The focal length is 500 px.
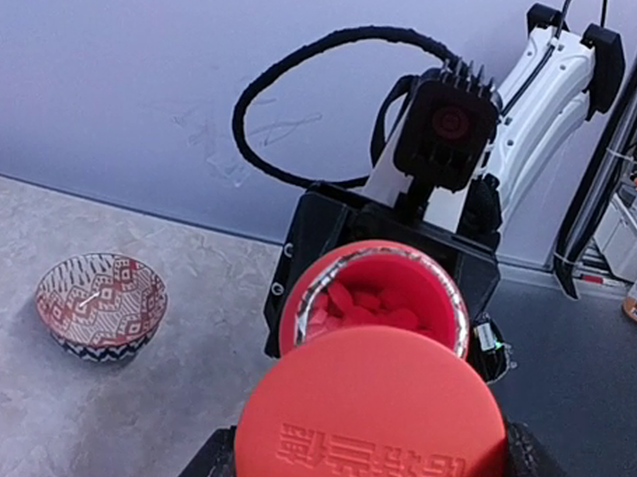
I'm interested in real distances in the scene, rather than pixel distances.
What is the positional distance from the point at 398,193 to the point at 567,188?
1.637 ft

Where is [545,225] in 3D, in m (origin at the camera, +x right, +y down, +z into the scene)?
(0.326, -0.015, 0.663)

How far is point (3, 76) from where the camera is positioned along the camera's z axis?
2.004 feet

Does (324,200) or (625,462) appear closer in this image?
(324,200)

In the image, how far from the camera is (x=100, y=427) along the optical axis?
0.350 meters

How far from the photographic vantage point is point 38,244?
0.512 m

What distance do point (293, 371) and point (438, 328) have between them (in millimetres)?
50

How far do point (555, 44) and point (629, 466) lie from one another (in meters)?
0.421

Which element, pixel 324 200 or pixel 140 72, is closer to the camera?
pixel 324 200

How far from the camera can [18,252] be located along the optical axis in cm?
48.9

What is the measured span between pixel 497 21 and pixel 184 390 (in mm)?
527

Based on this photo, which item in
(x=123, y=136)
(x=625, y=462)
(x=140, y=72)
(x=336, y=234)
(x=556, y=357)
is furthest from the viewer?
(x=123, y=136)

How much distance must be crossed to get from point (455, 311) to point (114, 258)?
39.6cm

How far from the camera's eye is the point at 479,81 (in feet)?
0.600

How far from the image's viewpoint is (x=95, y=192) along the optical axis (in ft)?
2.290

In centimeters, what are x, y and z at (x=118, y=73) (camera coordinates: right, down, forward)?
(-27.2, -21.5, 60.2)

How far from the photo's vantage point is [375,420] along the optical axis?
3.25 inches

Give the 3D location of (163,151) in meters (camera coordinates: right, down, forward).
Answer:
(-0.216, -0.117, 0.656)

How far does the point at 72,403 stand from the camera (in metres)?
0.360

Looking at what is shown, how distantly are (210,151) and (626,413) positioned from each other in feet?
2.006

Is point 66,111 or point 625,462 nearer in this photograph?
point 625,462

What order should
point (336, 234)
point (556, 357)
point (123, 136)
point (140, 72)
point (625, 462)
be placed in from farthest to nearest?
point (123, 136), point (140, 72), point (556, 357), point (625, 462), point (336, 234)

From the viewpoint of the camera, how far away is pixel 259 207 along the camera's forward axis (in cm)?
68.8
